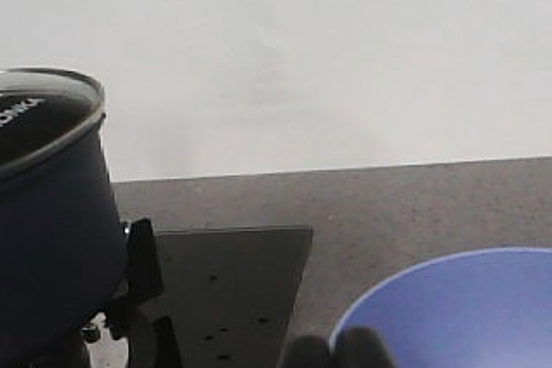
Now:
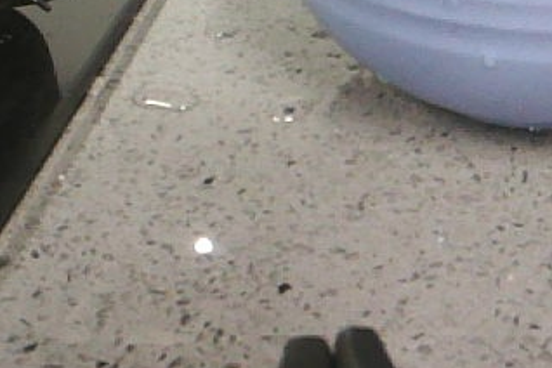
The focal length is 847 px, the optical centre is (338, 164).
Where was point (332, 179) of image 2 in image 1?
out of view
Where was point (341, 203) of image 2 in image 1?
out of view
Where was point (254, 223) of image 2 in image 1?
out of view
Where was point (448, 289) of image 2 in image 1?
out of view
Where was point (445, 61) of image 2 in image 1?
out of view
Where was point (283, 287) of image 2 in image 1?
out of view
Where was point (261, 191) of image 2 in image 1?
out of view
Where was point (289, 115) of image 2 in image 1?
out of view
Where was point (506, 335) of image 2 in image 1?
out of view
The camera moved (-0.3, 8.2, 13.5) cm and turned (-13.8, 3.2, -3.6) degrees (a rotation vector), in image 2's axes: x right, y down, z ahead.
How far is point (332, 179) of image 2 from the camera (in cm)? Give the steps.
Same point in image 1: out of view, so can't triangulate
Depth ≈ 20.6 cm
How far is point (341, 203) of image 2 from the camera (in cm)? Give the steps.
Same point in image 1: out of view, so can't triangulate
Depth ≈ 19.8 cm
